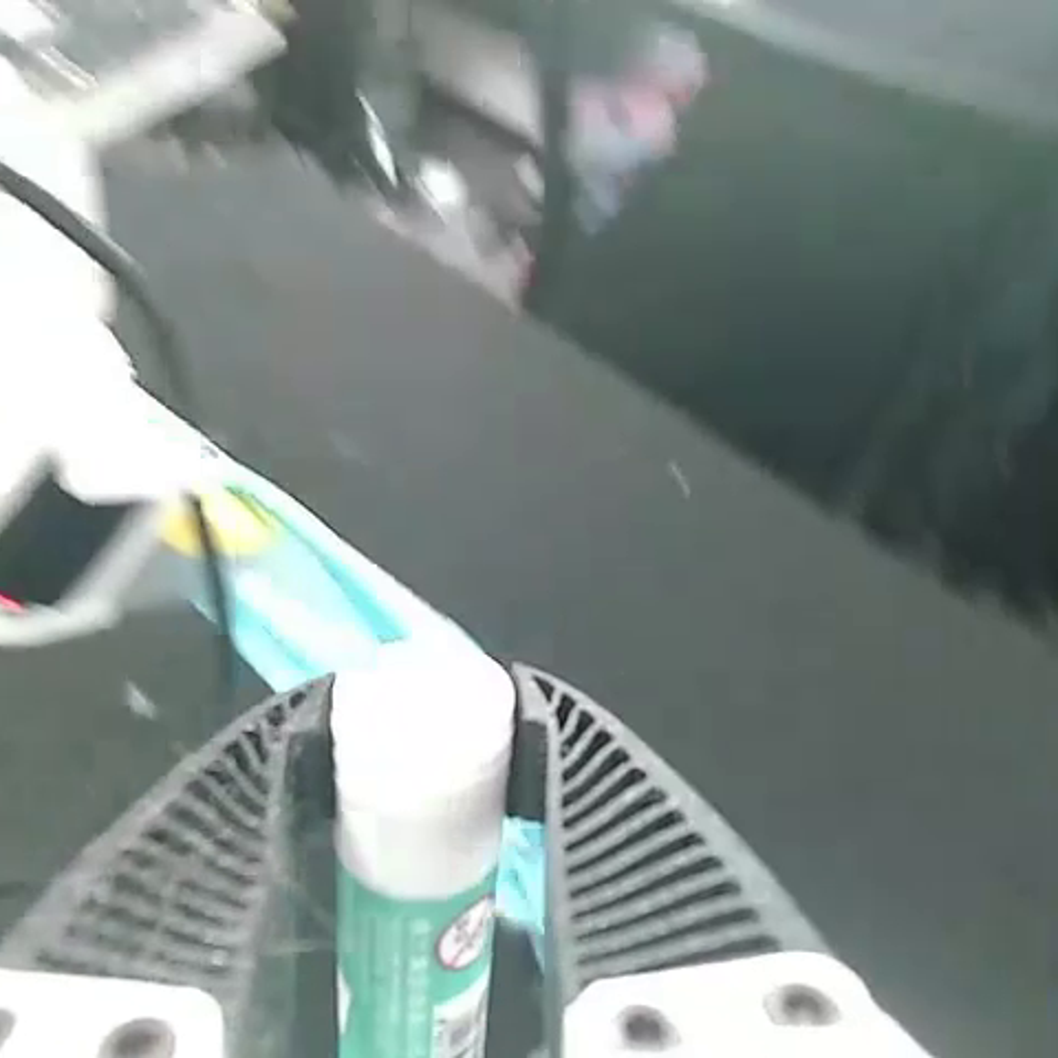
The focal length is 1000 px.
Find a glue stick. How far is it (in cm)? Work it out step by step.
Pixel: (422, 721)
Edge pixels: (338, 849), (499, 849)
Apparent size = 499 − 338 = 161 px
Actual size ≈ 1.9 cm
Distance from the camera = focal length × actual size ÷ apparent size = 1000 × 1.9 ÷ 161 = 11.8 cm
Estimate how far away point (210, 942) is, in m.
0.081
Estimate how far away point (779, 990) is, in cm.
7.7
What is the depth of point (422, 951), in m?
0.121
